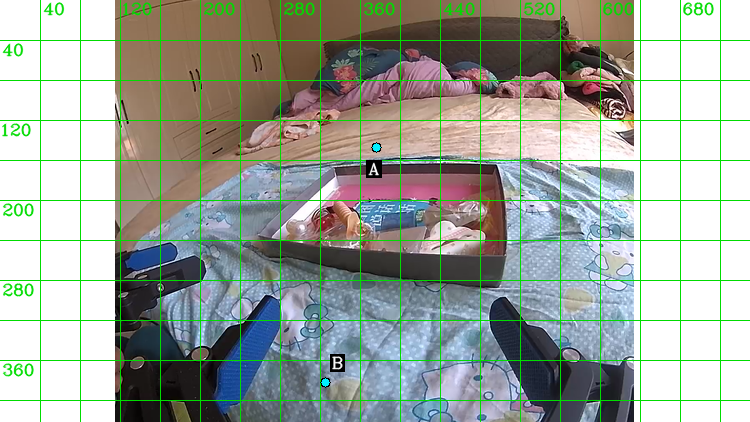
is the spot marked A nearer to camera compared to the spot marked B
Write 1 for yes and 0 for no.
0
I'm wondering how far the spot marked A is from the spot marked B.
597 mm
